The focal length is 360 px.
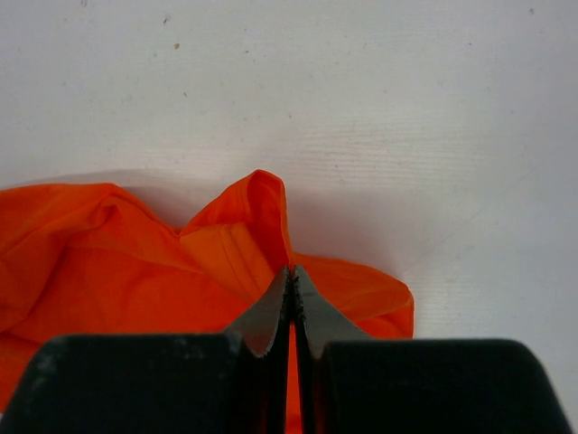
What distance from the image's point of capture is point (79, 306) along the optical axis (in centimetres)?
38.8

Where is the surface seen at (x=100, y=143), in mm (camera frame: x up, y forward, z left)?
(82, 365, 203)

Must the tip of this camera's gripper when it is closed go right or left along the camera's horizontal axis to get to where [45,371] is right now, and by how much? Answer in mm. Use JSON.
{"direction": "left", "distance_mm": 22}

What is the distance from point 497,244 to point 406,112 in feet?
0.48

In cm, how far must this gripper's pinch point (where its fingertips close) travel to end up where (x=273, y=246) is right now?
12.0

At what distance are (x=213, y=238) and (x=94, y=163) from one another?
0.627 ft

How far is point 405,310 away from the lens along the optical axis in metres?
0.33

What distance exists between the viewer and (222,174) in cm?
35.1

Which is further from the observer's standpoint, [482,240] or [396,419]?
[482,240]

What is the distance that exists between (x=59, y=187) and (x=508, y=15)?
45.7 centimetres

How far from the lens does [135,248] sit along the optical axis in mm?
363

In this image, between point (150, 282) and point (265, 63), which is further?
point (150, 282)

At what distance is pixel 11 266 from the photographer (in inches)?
14.18

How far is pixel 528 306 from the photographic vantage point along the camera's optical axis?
0.33 meters

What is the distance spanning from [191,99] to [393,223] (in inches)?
9.05

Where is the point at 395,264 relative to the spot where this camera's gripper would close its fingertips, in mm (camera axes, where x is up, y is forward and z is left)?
(-22, 188, -95)

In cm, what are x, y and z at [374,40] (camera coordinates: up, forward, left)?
(16.5, 32.0, -7.1)

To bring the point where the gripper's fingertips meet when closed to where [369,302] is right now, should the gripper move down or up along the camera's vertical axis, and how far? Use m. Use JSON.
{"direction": "down", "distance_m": 0.055}

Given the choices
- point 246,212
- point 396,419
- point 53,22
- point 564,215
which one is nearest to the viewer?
point 396,419

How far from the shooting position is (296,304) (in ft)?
0.33

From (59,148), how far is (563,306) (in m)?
0.52

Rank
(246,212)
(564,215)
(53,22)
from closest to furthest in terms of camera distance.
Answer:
(246,212) < (564,215) < (53,22)

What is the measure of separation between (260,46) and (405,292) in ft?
0.88

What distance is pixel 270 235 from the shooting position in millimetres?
269

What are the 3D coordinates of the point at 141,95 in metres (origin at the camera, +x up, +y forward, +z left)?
(0.128, 0.354, 0.155)

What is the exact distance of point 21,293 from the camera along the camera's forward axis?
1.225 feet
